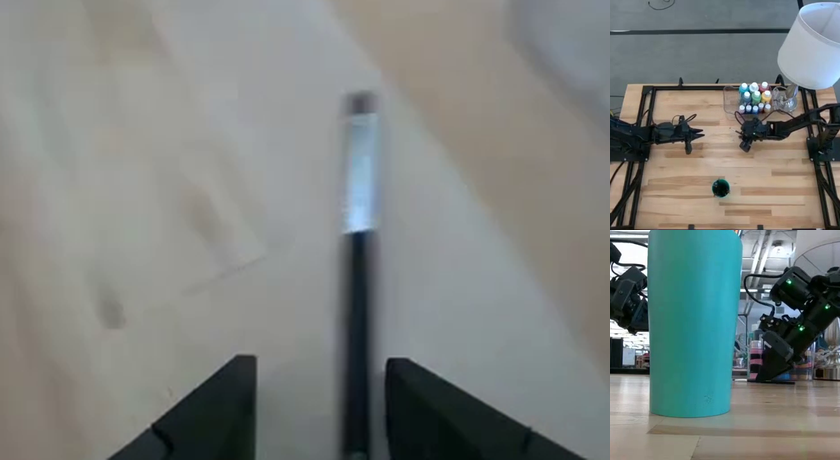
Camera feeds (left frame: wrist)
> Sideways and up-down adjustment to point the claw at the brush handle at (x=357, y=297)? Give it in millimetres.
8 mm right and 11 mm up
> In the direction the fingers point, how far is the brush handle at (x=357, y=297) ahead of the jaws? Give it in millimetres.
14 mm
